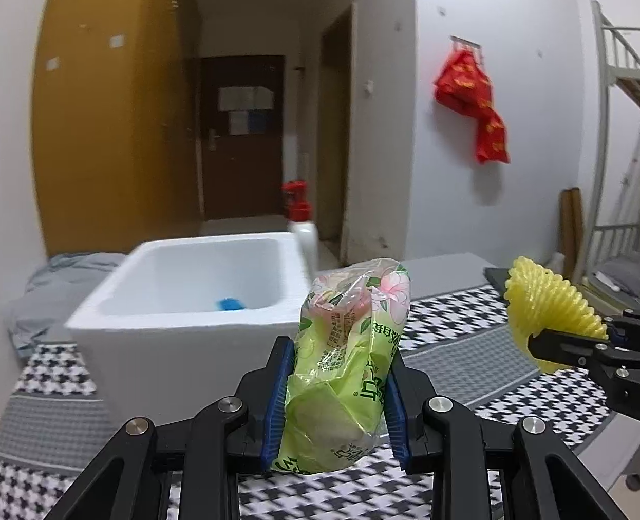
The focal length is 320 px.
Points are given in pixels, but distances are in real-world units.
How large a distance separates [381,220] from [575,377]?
152.5 cm

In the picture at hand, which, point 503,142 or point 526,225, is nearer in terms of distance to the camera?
point 503,142

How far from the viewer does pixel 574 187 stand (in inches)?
69.96

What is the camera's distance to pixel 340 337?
10.3cm

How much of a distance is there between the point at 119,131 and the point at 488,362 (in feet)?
4.882

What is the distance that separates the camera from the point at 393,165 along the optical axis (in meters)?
1.577

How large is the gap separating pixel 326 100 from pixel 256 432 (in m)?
2.930

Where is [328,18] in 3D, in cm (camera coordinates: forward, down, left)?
(220.1, -213.8, -4.8)

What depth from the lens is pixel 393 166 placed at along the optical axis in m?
1.578

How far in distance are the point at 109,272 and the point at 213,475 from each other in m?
1.376

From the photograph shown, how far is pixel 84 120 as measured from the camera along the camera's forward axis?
1014mm

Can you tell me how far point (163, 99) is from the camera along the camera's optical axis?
5.310 feet

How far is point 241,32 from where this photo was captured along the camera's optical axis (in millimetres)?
3021

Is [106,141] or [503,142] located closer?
[106,141]

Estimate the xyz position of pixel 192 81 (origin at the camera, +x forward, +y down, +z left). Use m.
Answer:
(2.744, -1.857, 1.349)

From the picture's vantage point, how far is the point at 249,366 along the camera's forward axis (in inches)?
7.14

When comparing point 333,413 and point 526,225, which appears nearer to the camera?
point 333,413

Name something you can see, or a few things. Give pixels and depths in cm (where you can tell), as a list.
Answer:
- houndstooth-patterned counter [475, 363]: 36.3 cm
- white foam box [188, 321]: 17.2 cm
- yellow foam net [550, 303]
- pump bottle [302, 234]
- green tissue pack [347, 368]: 9.0 cm
